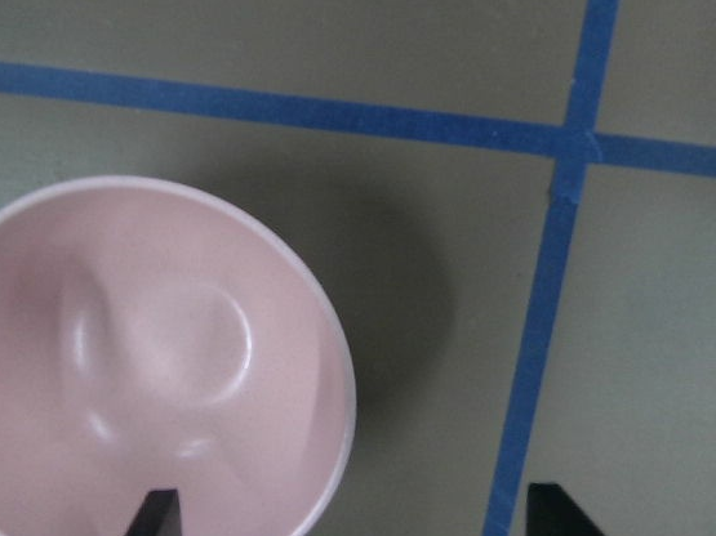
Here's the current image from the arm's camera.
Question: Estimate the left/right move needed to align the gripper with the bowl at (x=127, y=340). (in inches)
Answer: Left 3.0 in.

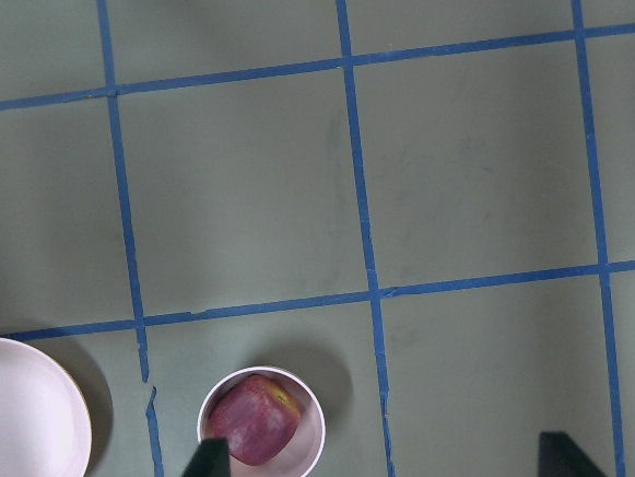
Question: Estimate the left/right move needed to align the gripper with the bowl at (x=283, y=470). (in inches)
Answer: Left 2.9 in.

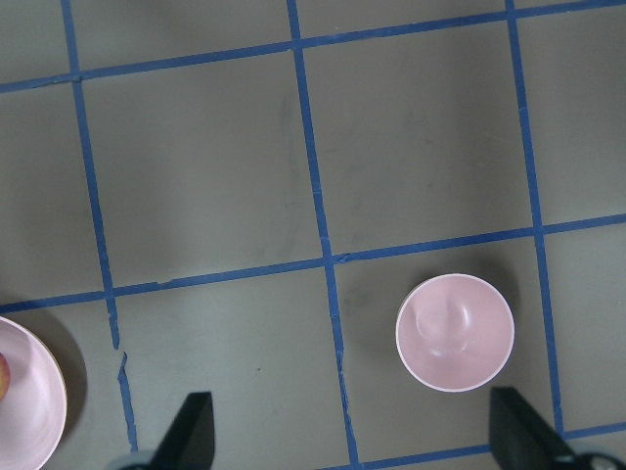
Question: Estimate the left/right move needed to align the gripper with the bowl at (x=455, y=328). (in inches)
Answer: Right 5.5 in.

